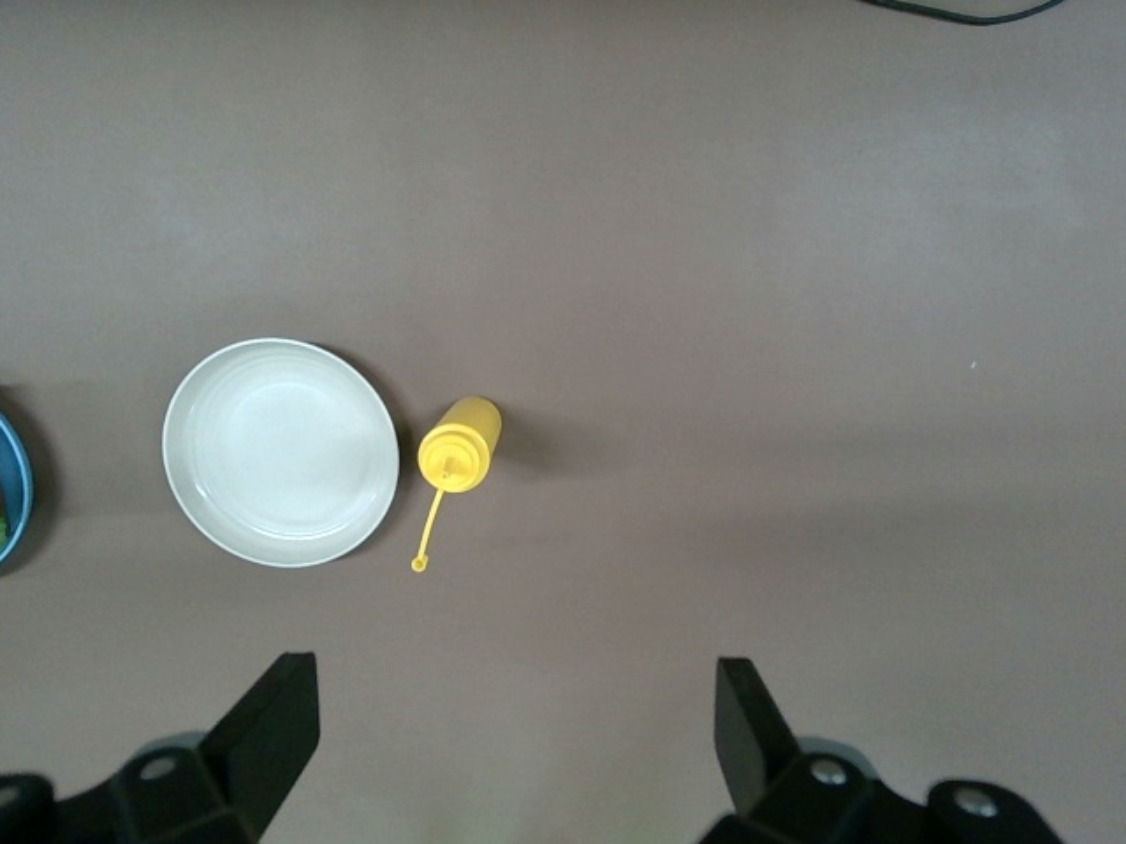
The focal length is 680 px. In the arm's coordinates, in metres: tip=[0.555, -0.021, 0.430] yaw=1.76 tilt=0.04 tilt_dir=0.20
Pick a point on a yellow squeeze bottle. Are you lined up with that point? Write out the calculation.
Yellow squeeze bottle: pixel (454, 452)
Going straight down, the gripper lands at: (549, 417)
Error right in the image ≈ -0.059 m
Error up in the image ≈ -0.001 m
Image right, in the arm's axes = (cos(yaw), sin(yaw)) = (cos(1.76), sin(1.76)) = (-0.188, 0.982)
Image up, in the arm's axes = (-sin(yaw), cos(yaw)) = (-0.982, -0.188)
Move = error right × image right + error up × image up = -0.059 × (-0.188, 0.982) + (-0.001) × (-0.982, -0.188) = (0.012, -0.058) m
Goal = tip + move = (0.555, -0.021) + (0.012, -0.058) = (0.567, -0.079) m
Length of the move = √(0.012² + (-0.058)²) = 0.059 m
Lined up (within 0.02 m)? 0.059 ≥ 0.02, so no
